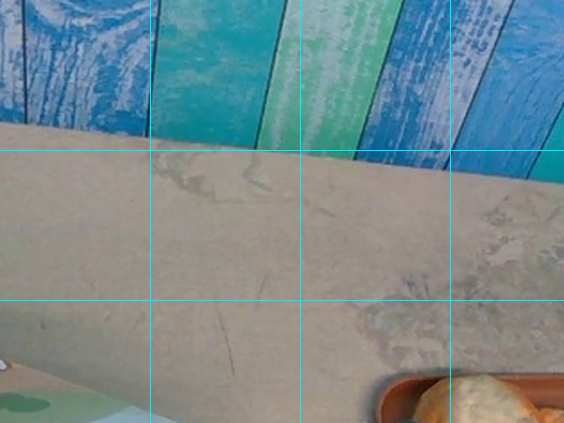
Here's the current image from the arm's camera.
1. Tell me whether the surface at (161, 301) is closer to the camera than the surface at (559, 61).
Yep.
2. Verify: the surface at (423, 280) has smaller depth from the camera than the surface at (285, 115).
Yep.
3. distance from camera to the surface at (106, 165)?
22 in.
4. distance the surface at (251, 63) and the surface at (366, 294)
9 in.
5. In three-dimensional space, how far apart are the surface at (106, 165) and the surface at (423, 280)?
10 in.
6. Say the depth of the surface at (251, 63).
23 in.
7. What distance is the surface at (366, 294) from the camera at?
20 in.
